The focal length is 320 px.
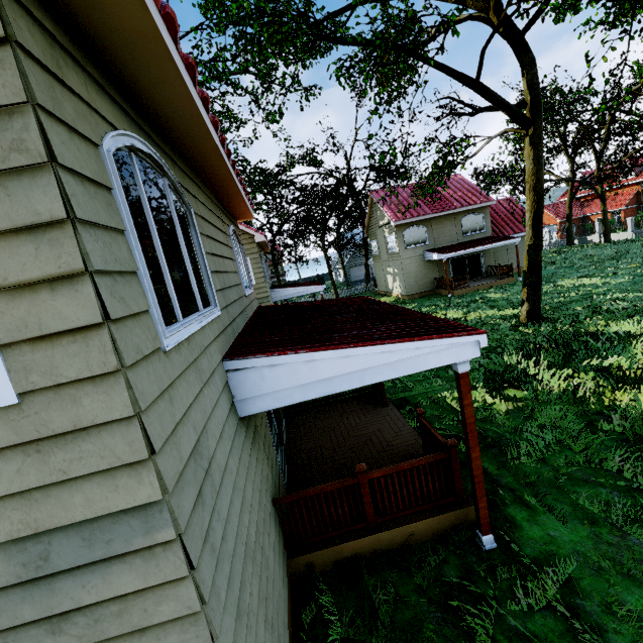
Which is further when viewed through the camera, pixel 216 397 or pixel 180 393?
pixel 216 397

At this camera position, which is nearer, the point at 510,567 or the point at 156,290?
the point at 156,290

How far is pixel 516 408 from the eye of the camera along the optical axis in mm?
7847

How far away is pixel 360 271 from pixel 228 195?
48.7 meters

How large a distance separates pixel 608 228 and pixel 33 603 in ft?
144

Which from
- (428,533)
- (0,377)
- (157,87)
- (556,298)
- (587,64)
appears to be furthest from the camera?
(556,298)

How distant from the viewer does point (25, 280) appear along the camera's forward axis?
1512mm

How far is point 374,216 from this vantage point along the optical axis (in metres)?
30.0

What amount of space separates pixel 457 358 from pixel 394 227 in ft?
77.6

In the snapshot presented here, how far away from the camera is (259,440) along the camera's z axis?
485 cm

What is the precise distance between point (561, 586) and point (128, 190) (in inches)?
247

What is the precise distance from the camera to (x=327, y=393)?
3934 mm

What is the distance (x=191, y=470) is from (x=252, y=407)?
1.69 metres

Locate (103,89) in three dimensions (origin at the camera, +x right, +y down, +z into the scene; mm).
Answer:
(-1484, -1581, 2200)

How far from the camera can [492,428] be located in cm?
733

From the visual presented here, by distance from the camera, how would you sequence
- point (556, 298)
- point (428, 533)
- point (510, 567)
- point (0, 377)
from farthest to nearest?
point (556, 298)
point (428, 533)
point (510, 567)
point (0, 377)

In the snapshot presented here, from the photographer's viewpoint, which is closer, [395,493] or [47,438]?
[47,438]

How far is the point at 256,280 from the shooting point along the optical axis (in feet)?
53.7

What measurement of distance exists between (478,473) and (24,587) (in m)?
4.70

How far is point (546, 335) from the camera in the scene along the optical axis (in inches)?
465

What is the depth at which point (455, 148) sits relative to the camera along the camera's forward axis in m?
16.2

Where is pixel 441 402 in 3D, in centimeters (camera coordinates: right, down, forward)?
(330, 222, 888)

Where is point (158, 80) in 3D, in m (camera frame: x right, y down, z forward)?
(-1.28, -1.90, 2.55)
